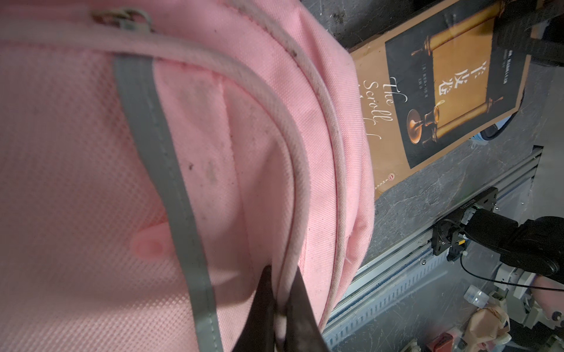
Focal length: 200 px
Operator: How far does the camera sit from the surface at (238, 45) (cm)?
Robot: 7.7 centimeters.
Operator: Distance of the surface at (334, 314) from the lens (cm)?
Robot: 30.6 centimeters.
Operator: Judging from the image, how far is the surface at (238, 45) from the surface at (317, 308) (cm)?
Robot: 13.9 centimeters.
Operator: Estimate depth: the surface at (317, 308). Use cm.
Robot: 12.2 centimeters.
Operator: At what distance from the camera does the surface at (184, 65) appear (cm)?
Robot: 6.2 centimeters.
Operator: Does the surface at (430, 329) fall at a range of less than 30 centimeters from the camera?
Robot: No.
